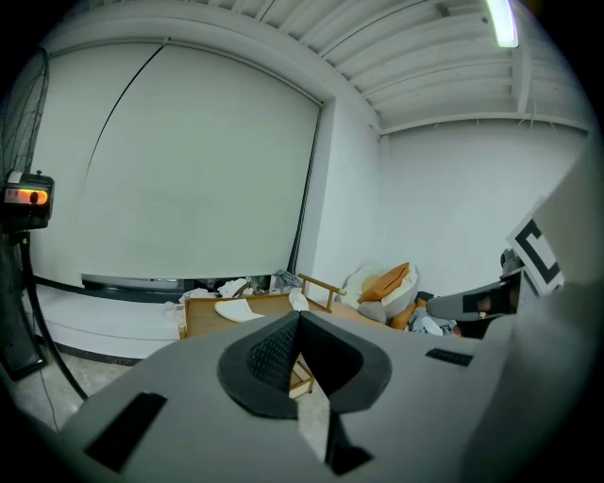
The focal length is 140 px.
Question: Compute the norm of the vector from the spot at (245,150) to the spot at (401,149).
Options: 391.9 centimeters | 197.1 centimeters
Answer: 197.1 centimeters

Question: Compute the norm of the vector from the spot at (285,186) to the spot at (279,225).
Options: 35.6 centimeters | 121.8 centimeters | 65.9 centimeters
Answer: 35.6 centimeters

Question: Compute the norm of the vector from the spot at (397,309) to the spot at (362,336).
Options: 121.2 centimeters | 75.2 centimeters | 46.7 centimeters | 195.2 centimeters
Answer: 121.2 centimeters

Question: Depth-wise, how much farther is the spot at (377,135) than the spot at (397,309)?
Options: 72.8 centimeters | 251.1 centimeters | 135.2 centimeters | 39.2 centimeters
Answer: 72.8 centimeters

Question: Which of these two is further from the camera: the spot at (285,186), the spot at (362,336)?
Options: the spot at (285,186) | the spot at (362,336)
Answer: the spot at (285,186)

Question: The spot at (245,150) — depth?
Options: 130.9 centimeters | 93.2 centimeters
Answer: 93.2 centimeters

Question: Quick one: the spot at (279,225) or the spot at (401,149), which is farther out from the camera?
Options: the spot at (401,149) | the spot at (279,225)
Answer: the spot at (401,149)

